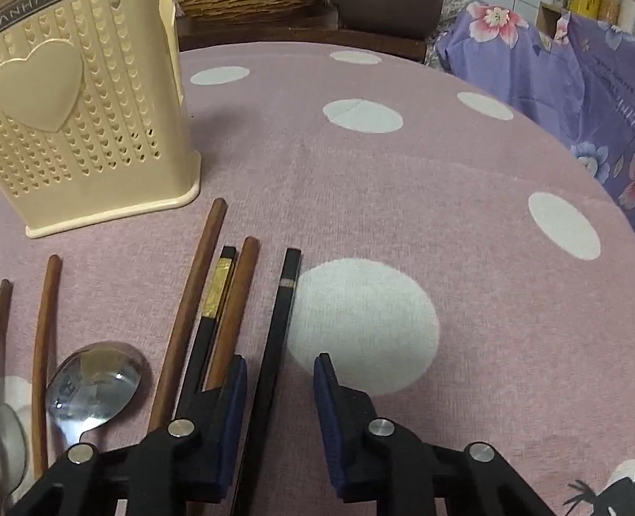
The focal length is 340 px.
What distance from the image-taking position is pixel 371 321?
14.3cm

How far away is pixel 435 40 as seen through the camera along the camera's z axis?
549 millimetres

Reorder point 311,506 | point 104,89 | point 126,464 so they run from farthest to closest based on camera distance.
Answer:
1. point 104,89
2. point 311,506
3. point 126,464

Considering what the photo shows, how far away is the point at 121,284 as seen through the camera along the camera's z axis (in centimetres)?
14.8

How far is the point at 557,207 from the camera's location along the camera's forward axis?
0.213 meters

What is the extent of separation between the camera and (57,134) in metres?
0.127

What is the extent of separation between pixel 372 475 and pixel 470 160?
0.239 metres

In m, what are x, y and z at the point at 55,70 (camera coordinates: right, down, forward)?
(-0.116, -0.090, 0.101)

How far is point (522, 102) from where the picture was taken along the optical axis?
524 mm

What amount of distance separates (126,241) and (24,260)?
0.081 m

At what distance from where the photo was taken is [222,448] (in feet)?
0.228

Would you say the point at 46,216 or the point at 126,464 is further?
the point at 46,216

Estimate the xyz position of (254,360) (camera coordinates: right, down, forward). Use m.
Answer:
(-0.025, 0.041, 0.128)

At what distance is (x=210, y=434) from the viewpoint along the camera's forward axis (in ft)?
0.240

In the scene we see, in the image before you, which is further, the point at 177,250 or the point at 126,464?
the point at 177,250

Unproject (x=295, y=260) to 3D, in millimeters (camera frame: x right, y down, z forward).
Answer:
(-10, 1, 157)

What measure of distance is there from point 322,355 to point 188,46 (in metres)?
0.716

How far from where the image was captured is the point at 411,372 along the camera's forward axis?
0.421ft

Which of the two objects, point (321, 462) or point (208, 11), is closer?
point (321, 462)

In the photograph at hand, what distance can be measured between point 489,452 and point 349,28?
27.78 inches

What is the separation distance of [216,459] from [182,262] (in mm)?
113

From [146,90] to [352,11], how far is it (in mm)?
571

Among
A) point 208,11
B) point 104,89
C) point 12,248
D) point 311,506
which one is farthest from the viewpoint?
point 208,11
